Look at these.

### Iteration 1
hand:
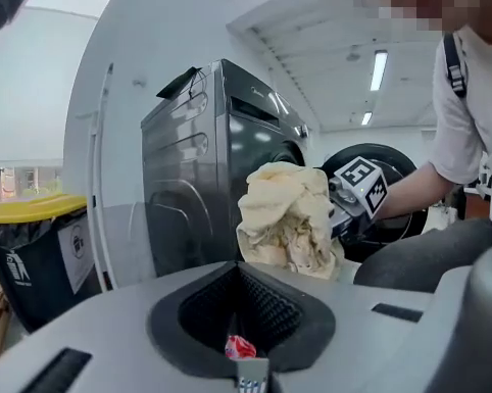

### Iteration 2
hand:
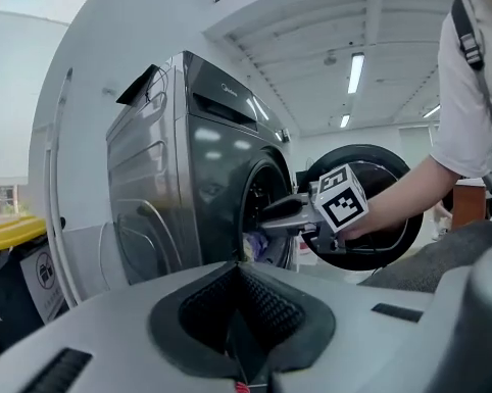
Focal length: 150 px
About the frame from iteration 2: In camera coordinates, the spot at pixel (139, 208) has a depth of 29.6 centimetres.
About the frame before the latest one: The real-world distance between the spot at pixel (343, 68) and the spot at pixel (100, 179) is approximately 359.9 centimetres.
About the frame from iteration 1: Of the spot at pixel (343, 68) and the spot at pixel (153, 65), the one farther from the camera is the spot at pixel (343, 68).
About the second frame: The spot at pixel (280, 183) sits 57.7 centimetres from the camera.
